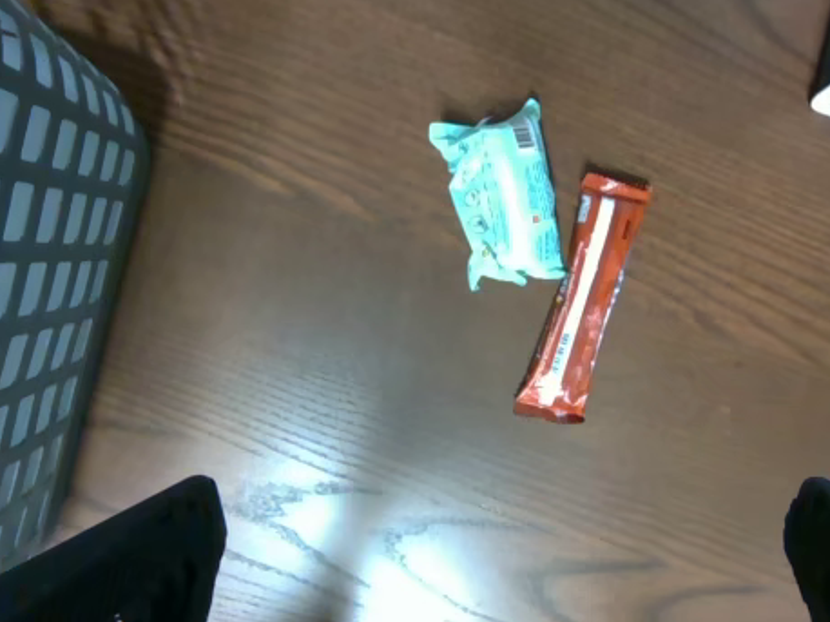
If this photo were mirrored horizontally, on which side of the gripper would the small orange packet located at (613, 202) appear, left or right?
Left
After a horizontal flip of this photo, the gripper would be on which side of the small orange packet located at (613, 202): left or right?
Right
